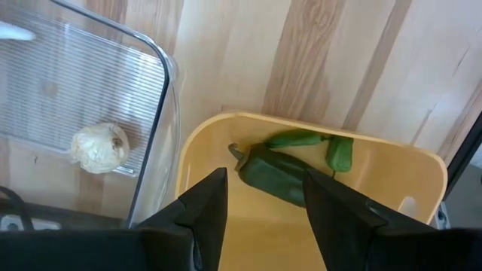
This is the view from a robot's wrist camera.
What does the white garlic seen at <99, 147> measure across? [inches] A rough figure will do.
2
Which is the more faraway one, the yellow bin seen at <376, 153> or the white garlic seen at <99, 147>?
yellow bin
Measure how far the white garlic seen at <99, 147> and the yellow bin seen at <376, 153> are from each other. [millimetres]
258
